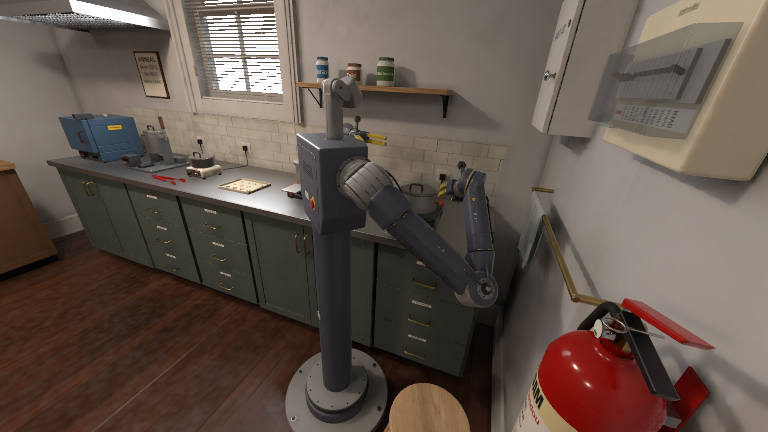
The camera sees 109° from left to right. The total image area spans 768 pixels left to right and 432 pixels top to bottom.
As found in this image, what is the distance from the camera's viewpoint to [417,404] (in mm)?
1052

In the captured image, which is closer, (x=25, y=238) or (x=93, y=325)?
(x=93, y=325)

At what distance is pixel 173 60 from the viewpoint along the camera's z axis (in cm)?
217.6

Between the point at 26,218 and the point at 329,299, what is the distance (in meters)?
2.871

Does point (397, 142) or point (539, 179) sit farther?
point (397, 142)

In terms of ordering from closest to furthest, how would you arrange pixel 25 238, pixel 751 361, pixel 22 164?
pixel 751 361, pixel 25 238, pixel 22 164

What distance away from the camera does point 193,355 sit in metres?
1.685

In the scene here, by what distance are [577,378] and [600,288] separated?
39.1cm

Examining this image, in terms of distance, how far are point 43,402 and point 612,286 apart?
99.04 inches

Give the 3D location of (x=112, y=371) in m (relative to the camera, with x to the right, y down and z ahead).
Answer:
(-1.550, 0.888, 1.570)

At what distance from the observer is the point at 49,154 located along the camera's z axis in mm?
2671

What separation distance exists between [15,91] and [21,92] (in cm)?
3.4

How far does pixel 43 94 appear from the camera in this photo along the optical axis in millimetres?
2565

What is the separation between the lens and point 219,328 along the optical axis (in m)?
1.878

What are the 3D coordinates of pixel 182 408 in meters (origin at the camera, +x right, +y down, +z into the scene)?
(-1.034, 0.988, 1.411)

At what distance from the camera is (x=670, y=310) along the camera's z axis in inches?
17.21

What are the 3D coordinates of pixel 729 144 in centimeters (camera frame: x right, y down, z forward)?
(42.7, -8.8, 34.0)

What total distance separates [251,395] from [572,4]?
2198 millimetres

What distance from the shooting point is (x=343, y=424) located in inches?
52.68

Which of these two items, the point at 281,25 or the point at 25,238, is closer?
the point at 281,25

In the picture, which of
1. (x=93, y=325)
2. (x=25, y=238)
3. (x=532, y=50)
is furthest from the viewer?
(x=25, y=238)

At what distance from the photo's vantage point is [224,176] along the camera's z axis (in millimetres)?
2018

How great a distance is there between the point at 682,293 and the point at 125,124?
3.261 meters
